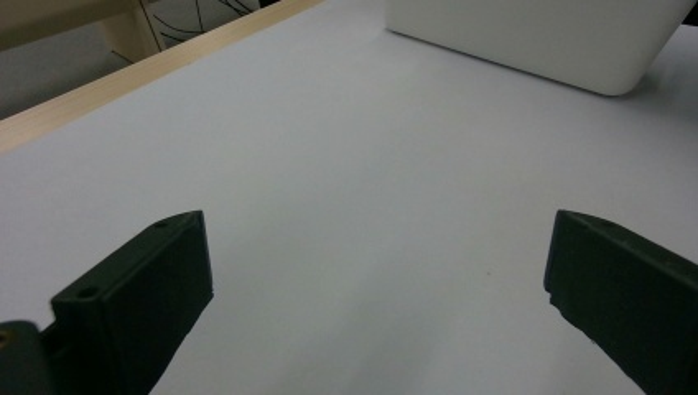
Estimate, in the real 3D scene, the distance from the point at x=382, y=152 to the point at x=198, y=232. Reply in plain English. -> Straight-line distance, the point at x=382, y=152 to the point at x=198, y=232: 0.210 m.
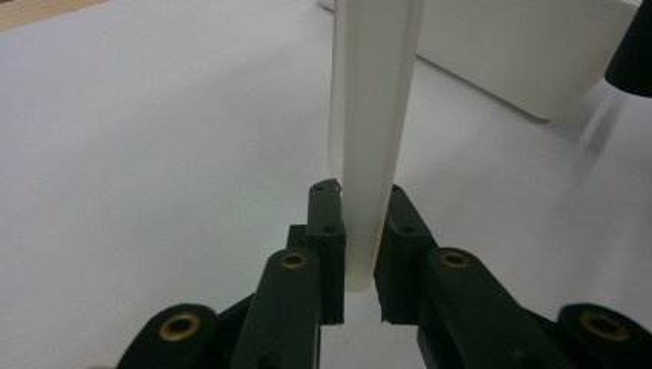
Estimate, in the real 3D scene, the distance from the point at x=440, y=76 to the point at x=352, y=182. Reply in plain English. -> Straight-line distance, the point at x=440, y=76 to the point at x=352, y=182: 0.264 m.
